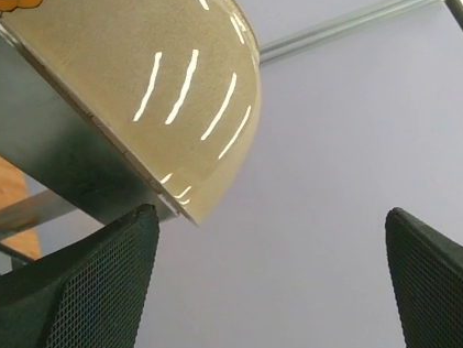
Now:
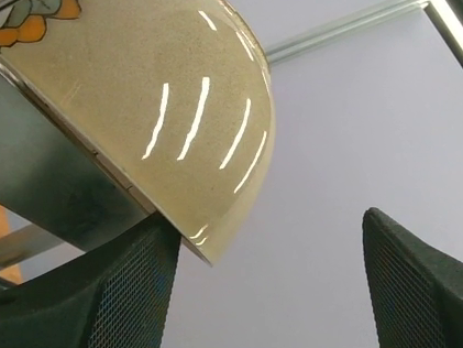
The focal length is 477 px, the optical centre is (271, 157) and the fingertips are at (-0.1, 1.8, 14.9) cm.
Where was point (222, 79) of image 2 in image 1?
[204, 48]
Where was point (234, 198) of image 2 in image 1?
[218, 163]
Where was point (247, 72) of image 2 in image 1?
[230, 42]
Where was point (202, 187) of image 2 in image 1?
[188, 151]
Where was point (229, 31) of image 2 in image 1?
[214, 4]
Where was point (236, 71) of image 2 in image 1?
[219, 41]
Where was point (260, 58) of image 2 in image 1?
[246, 33]
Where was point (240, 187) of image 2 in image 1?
[224, 153]
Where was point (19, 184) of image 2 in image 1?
[25, 144]
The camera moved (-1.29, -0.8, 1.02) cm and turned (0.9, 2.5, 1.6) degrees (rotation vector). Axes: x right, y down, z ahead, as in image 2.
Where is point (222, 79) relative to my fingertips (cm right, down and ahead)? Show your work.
Same point in image 1: (204, 48)
Lens distortion: small
Without the rotation = (204, 48) rotated by (-0.9, -2.5, -1.6) degrees = (180, 57)
Parallax in x = 180 - 222 = -42 px
Pixels from centre = 180 - 271 = -91 px
Depth = (focal length · move right - pixels from centre · move ahead) / parallax = (477 · (-1.29) - (-91) · 1.02) / (-42) = (-615.33 - (-92.82)) / (-42) = -522.51 / (-42) = 12.4 cm
Right of the camera = (x - centre x) · depth / focal length = (222 - 271) · 12.4 / 477 = -1.3 cm
Down from the camera = (y - centre y) · depth / focal length = (79 - 157) · 12.4 / 477 = -2.0 cm
Offset = (right, down, depth) - fingertips = (-1.3, -2.0, 12.4) - (-0.1, 1.8, 14.9) = (-1.2, -3.8, -2.5) cm
Between the fingers? no
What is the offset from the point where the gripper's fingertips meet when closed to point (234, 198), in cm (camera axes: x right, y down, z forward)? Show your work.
Same point in image 1: (218, 163)
Lens distortion: small
Without the rotation = (218, 163) rotated by (-0.9, -2.5, -1.6) degrees = (197, 172)
Parallax in x = 197 - 234 = -37 px
Pixels from centre = 197 - 271 = -74 px
Depth = (focal length · move right - pixels from centre · move ahead) / parallax = (477 · (-1.29) - (-74) · 1.02) / (-37) = (-615.33 - (-75.48)) / (-37) = -539.85 / (-37) = 14.6 cm
Right of the camera = (x - centre x) · depth / focal length = (234 - 271) · 14.6 / 477 = -1.1 cm
Down from the camera = (y - centre y) · depth / focal length = (198 - 157) · 14.6 / 477 = 1.3 cm
Offset = (right, down, depth) - fingertips = (-1.1, 1.3, 14.6) - (-0.1, 1.8, 14.9) = (-1.0, -0.5, -0.3) cm
Between the fingers? yes
